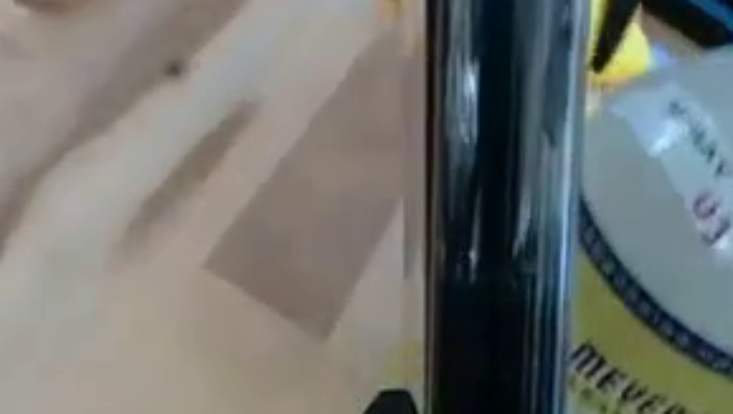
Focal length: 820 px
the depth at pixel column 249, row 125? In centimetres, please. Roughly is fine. 33 centimetres
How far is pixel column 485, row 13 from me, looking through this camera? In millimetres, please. 68 millimetres
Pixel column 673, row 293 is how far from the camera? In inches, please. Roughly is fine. 6 inches
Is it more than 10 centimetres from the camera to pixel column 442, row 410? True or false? false
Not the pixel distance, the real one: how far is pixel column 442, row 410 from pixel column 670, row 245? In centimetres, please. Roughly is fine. 9 centimetres
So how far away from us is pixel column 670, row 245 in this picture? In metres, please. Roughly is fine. 0.15 metres
